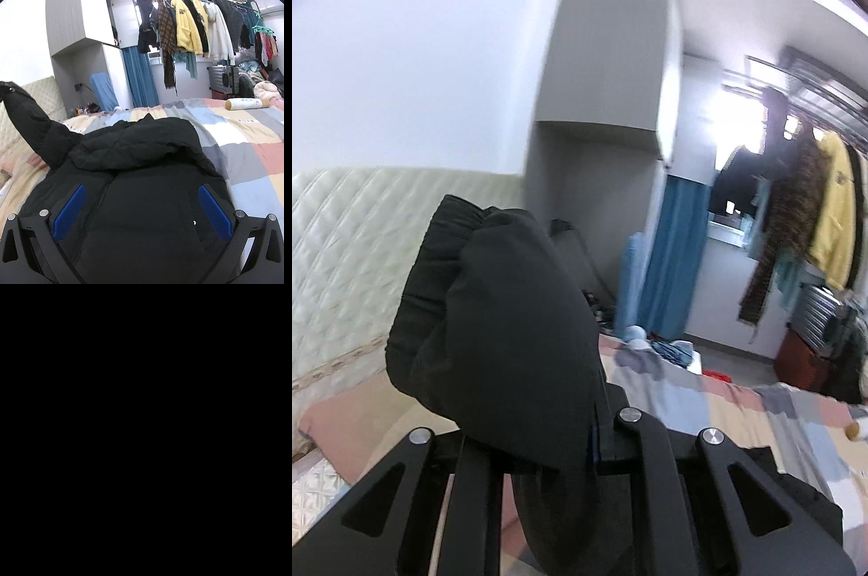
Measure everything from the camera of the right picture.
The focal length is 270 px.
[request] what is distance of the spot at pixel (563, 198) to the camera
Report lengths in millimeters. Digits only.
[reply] 1273
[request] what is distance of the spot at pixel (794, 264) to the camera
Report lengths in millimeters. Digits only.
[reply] 1276
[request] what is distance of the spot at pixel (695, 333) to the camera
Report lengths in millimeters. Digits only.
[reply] 2110
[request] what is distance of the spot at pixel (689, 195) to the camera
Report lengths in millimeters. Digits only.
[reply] 1739
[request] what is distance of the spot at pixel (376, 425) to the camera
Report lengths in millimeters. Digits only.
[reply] 326
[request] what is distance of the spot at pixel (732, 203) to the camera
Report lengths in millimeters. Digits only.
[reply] 1421
